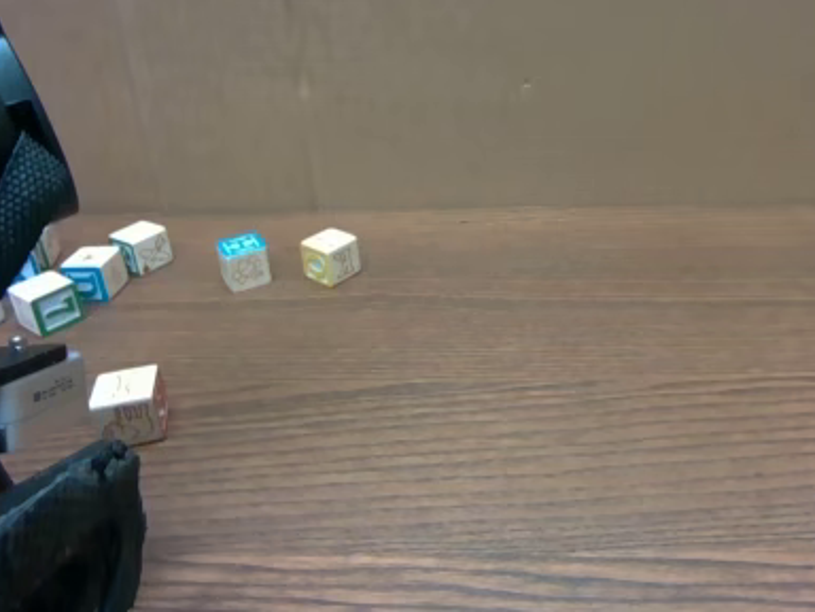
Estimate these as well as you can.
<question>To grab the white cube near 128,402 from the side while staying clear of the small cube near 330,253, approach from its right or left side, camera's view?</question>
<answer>left</answer>
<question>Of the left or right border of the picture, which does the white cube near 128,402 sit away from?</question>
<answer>right</answer>
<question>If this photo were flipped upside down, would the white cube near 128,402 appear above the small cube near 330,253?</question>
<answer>yes</answer>
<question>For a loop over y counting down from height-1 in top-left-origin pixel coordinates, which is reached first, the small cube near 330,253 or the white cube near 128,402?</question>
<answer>the white cube</answer>
